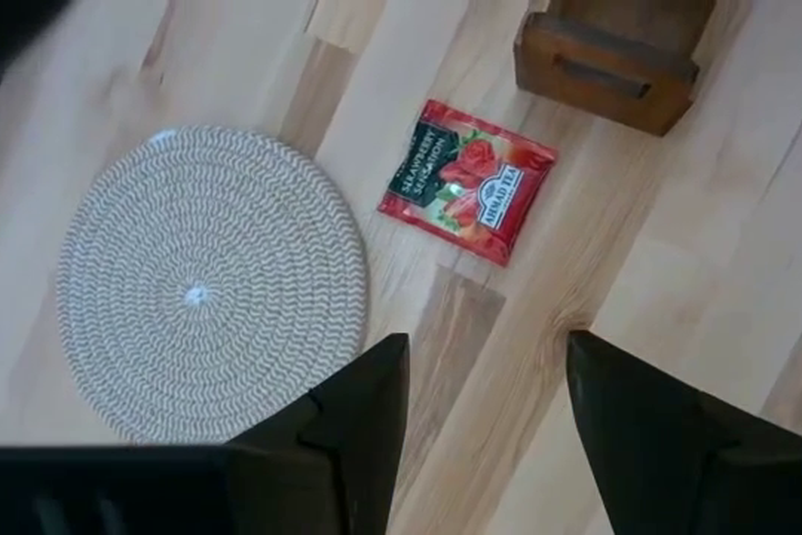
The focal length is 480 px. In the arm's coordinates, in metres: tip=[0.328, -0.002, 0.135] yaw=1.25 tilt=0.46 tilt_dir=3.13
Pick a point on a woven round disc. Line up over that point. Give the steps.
Woven round disc: at (211, 269)
Where the gripper would land: (509, 334)
Error right in the image ≈ -0.167 m
Error up in the image ≈ 0.037 m
Image right, in the arm's axes = (cos(yaw), sin(yaw)) = (cos(1.25), sin(1.25)) = (0.315, 0.949)
Image up, in the arm's axes = (-sin(yaw), cos(yaw)) = (-0.949, 0.315)
Move = error right × image right + error up × image up = -0.167 × (0.315, 0.949) + 0.037 × (-0.949, 0.315) = (-0.088, -0.147) m
New position = tip + move = (0.328, -0.002) + (-0.088, -0.147) = (0.240, -0.149) m
Distance to move = √((-0.088)² + (-0.147)²) = 0.171 m
Lined up to begin with (within 0.02 m)? 0.171 ≥ 0.02, so no
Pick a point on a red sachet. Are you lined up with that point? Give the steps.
Red sachet: at (468, 179)
Where the gripper would land: (509, 334)
Error right in the image ≈ -0.020 m
Error up in the image ≈ 0.081 m
Image right, in the arm's axes = (cos(yaw), sin(yaw)) = (cos(1.25), sin(1.25)) = (0.315, 0.949)
Image up, in the arm's axes = (-sin(yaw), cos(yaw)) = (-0.949, 0.315)
Move = error right × image right + error up × image up = -0.020 × (0.315, 0.949) + 0.081 × (-0.949, 0.315) = (-0.083, 0.007) m
New position = tip + move = (0.328, -0.002) + (-0.083, 0.007) = (0.245, 0.005) m
Distance to move = √((-0.083)² + 0.007²) = 0.083 m
Lined up (within 0.02 m)? 0.083 ≥ 0.02, so no
